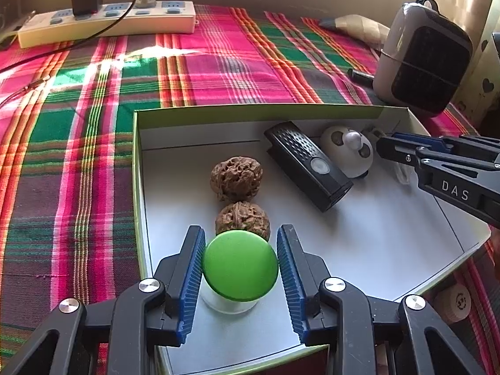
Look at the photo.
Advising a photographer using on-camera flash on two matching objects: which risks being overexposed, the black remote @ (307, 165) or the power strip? the black remote
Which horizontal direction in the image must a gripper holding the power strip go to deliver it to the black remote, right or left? right
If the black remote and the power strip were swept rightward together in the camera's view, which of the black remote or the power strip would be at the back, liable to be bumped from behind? the power strip
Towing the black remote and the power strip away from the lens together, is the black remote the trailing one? yes
